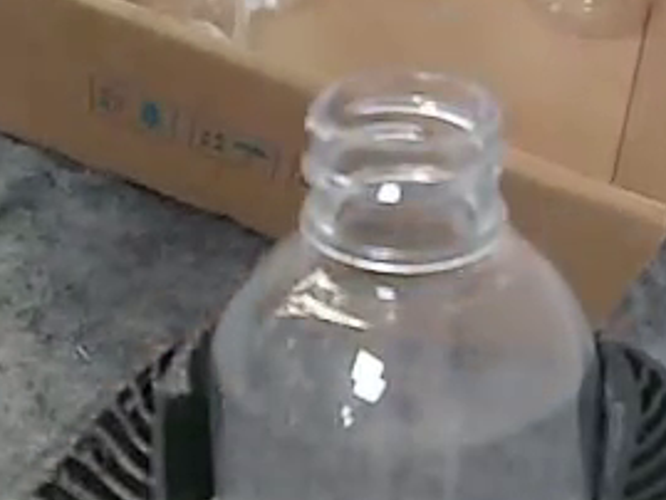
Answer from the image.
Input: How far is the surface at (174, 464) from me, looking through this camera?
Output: The depth is 12.0 centimeters.
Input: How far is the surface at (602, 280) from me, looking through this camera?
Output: The depth is 23.4 centimeters.
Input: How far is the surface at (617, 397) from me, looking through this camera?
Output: The depth is 11.8 centimeters.
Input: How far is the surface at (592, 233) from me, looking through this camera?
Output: The depth is 22.3 centimeters.
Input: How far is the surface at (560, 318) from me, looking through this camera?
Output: The depth is 12.3 centimeters.
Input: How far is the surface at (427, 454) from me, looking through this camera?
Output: The depth is 11.7 centimeters.
